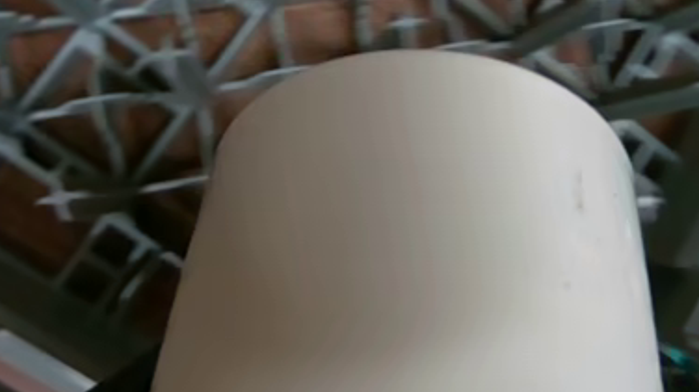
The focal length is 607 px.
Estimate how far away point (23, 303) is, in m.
0.215
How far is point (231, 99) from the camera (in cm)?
26.3
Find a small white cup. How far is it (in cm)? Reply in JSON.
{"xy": [404, 284], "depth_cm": 6.5}
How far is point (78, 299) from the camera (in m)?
0.244
